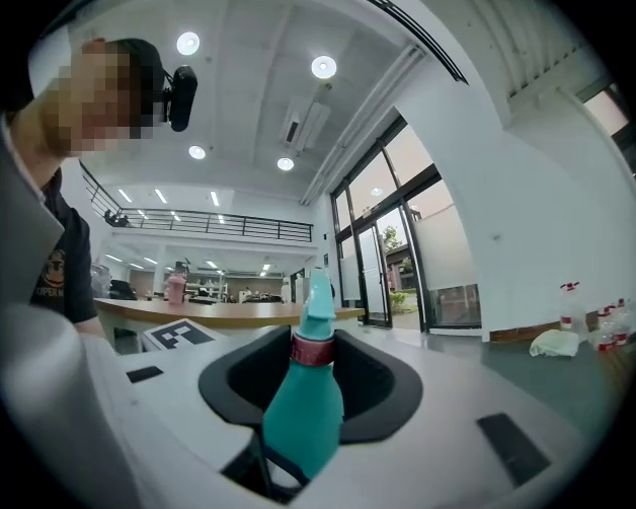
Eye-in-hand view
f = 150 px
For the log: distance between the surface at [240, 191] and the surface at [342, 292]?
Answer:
4.66 metres
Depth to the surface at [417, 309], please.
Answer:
2.47 metres
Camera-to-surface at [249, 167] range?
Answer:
4.31 metres
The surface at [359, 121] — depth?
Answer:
2.81 metres
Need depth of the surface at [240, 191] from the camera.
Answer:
4.54 metres
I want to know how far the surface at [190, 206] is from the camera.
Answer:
4.20 metres
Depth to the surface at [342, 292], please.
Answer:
4.54 metres
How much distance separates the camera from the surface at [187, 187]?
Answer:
3.82 metres
